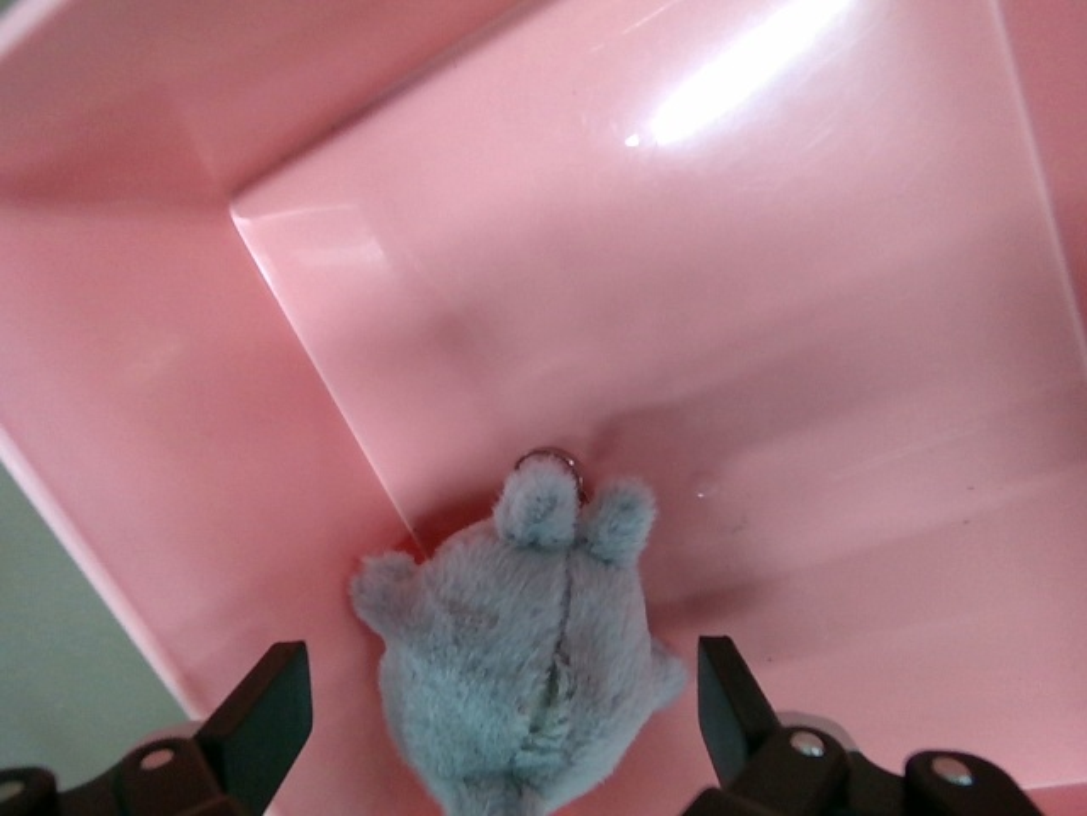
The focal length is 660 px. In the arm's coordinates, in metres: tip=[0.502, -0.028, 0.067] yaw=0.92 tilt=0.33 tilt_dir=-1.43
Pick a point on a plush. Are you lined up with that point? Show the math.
Plush: at (522, 672)
Going straight down, the gripper lands at: (525, 601)
Gap right in the picture ≈ 0.002 m
Gap up in the picture ≈ -0.014 m
Picture right, in the arm's axes = (cos(yaw), sin(yaw)) = (cos(0.92), sin(0.92)) = (0.606, 0.796)
Picture up, in the arm's axes = (-sin(yaw), cos(yaw)) = (-0.796, 0.606)
Move = gap right × picture right + gap up × picture up = 0.002 × (0.606, 0.796) + (-0.014) × (-0.796, 0.606) = (0.012, -0.007) m
New position = tip + move = (0.502, -0.028) + (0.012, -0.007) = (0.514, -0.035) m
Length of the move = √(0.012² + (-0.007)²) = 0.014 m
Lined up (within 0.02 m)? 0.014 < 0.02, so yes
